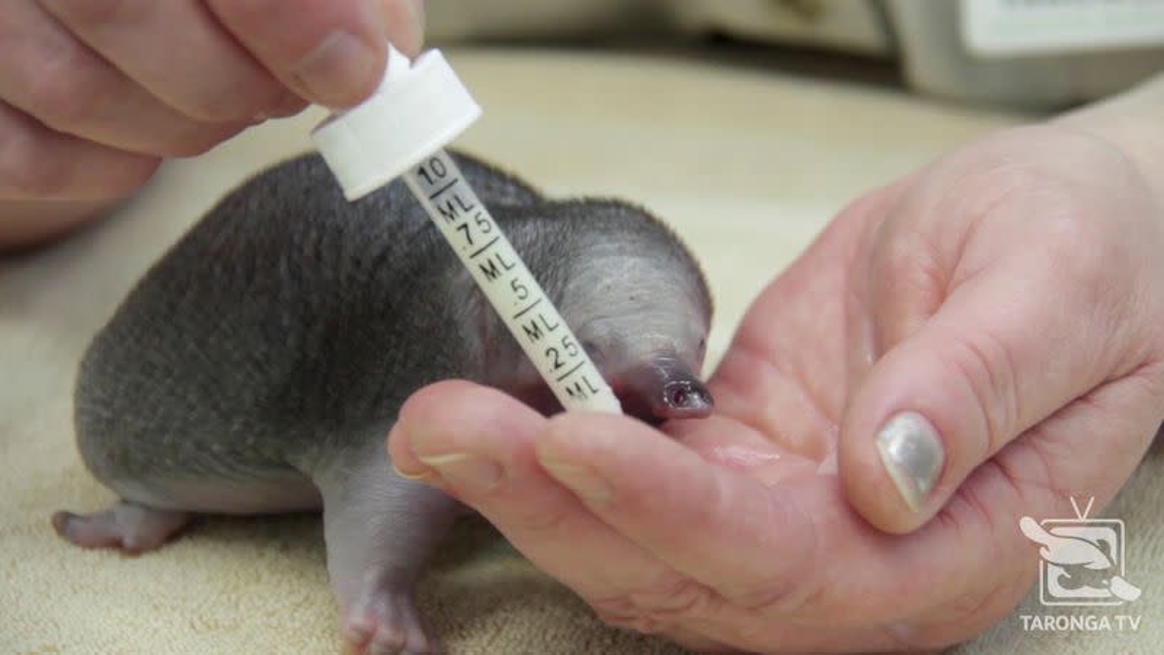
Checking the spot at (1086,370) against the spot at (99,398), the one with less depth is the spot at (1086,370).
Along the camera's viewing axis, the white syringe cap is 31.2 centimeters out.
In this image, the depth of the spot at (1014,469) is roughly 34.7 centimeters.
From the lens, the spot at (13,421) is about 45.2 centimeters away.
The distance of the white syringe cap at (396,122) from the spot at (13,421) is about 17.3 centimeters.
